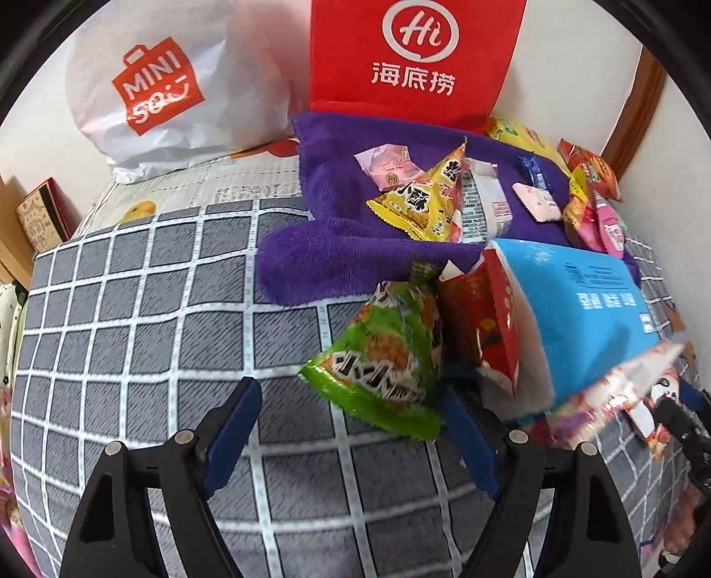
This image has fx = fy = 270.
**Report the depth value at the purple towel @ (337, 240). Measure in centimetres. Use a full sentence.**
Seen from the camera, the purple towel @ (337, 240) lies at a depth of 13.0 cm.

**How much distance lies between the green triangular snack pack @ (381, 355) and the purple towel @ (337, 240), point to point? Measure in centimetres. Use a full sentence.**
In the real scene, the green triangular snack pack @ (381, 355) and the purple towel @ (337, 240) are separated by 5.9 cm, point to point.

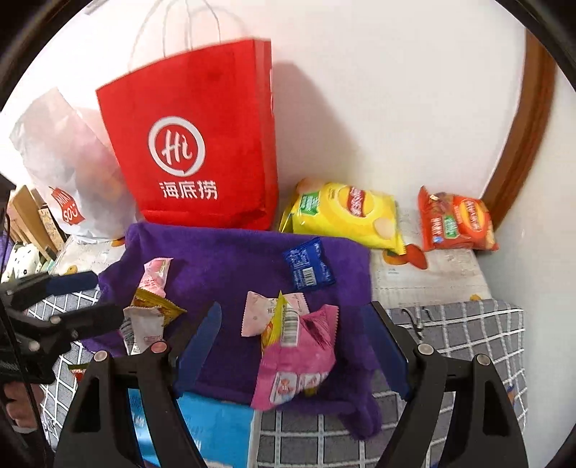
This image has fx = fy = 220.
**Report the depth value at the blue packet @ (308, 265). Measure in centimetres. Use a full sentence.**
Seen from the camera, the blue packet @ (308, 265) lies at a depth of 27.3 cm.

**How much distance lies between the pink packet @ (299, 364) and the blue packet @ (308, 265), point to point? Measure in centimetres. Use a full sentence.**
In the real scene, the pink packet @ (299, 364) and the blue packet @ (308, 265) are separated by 13.4 cm, point to point.

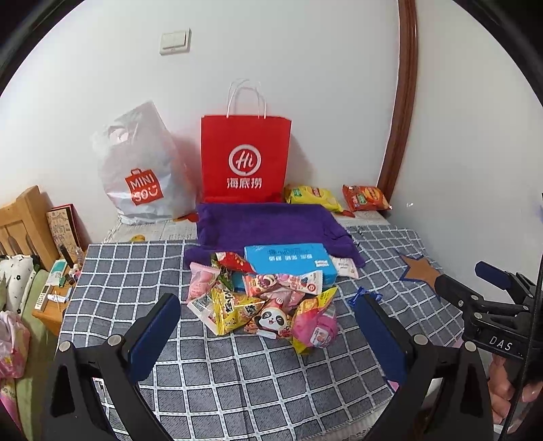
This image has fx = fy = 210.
**Report the depth value at the blue box @ (288, 263). Measure in centimetres. Use a full sentence.**
Seen from the camera, the blue box @ (288, 263) lies at a depth of 35.5 cm.

**How much distance lies between the checked cloth @ (135, 271) and the blue box @ (288, 263), point to point? Measure in centimetres. Use a full sentence.**
In the real scene, the checked cloth @ (135, 271) and the blue box @ (288, 263) are separated by 31.2 cm, point to point.

